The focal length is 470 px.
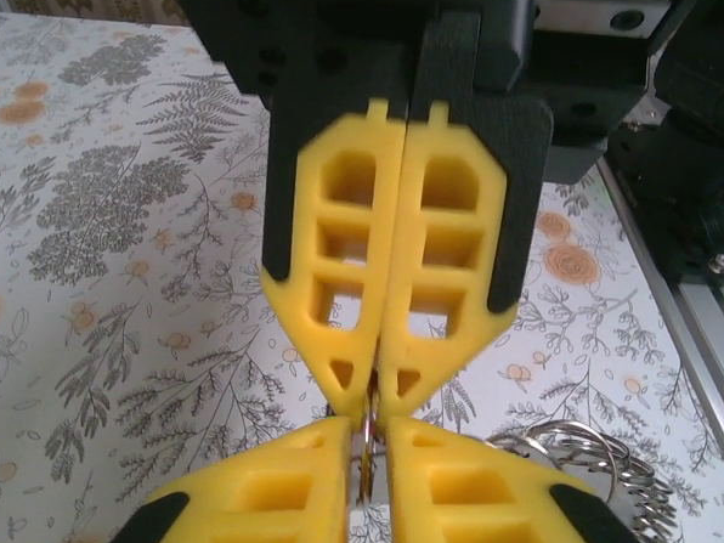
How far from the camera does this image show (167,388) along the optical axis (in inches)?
10.33

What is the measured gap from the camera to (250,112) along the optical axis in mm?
451

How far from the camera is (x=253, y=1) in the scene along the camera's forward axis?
0.308 feet

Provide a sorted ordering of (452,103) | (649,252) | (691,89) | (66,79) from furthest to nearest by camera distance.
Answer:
1. (66,79)
2. (649,252)
3. (691,89)
4. (452,103)

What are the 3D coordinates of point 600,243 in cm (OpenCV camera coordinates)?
(18.1, -2.1, 35.7)

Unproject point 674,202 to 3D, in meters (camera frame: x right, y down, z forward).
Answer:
(0.247, -0.055, 0.370)

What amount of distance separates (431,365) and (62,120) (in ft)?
1.541

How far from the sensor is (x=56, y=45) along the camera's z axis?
1.721ft

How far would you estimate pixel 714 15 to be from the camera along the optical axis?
0.960 feet

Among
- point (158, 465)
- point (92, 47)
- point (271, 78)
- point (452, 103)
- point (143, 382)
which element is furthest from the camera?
point (92, 47)

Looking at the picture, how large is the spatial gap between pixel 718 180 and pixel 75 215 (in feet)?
1.584

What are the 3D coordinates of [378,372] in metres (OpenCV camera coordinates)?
(0.003, 0.020, 0.095)

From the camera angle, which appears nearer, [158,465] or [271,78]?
[271,78]

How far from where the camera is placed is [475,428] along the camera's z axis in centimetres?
25.7

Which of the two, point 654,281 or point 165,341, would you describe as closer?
point 165,341

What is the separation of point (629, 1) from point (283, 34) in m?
0.069

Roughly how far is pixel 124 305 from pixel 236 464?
0.260 meters

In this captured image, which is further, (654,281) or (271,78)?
(654,281)

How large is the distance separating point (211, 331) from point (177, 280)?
5.0 centimetres

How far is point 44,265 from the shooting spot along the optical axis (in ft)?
1.033

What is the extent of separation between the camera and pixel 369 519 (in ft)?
0.735

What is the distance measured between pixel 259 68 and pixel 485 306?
3.00 inches

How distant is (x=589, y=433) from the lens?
0.835ft
